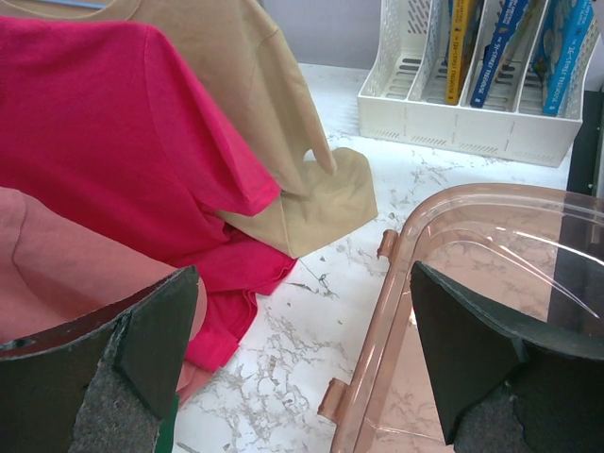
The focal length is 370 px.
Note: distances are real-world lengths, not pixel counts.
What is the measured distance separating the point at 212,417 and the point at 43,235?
0.335 meters

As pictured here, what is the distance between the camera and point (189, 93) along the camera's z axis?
30.5cm

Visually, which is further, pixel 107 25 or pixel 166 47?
pixel 166 47

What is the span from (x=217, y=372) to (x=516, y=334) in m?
0.476

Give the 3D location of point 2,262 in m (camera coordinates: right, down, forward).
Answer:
(-0.182, 0.021, 0.218)

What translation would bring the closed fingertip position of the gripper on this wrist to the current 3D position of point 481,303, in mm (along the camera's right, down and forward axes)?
(49, 2, -49)

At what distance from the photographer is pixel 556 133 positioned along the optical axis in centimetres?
52.5

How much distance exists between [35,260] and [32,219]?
0.092 ft

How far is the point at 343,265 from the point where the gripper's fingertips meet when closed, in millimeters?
402

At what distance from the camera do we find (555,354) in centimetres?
6.3

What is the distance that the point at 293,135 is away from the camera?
1.579 feet

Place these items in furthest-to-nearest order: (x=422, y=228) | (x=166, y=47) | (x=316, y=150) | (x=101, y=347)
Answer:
1. (x=316, y=150)
2. (x=422, y=228)
3. (x=166, y=47)
4. (x=101, y=347)

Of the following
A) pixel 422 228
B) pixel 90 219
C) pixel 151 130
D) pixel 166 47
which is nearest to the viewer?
pixel 166 47

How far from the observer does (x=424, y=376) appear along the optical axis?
1.445 feet

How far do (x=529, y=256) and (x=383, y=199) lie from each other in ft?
0.728

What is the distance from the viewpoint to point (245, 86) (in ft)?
1.348

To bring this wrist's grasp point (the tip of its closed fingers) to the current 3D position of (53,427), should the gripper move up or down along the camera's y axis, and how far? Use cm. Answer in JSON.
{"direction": "down", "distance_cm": 1.7}

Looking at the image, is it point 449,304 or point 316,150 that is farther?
point 316,150

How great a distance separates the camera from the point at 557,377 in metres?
0.062

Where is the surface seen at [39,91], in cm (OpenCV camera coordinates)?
(-19.5, -9.9, 26.6)

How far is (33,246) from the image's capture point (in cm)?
22.3

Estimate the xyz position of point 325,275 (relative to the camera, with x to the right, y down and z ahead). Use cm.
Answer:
(2.6, 6.9, 54.3)

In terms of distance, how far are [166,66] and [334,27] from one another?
2.154ft

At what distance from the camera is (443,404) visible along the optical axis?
4.48 inches

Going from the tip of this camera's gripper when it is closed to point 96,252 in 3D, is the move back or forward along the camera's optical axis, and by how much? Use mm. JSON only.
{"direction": "forward", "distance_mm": 109}

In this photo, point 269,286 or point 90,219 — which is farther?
point 269,286

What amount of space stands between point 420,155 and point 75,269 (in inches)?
21.48
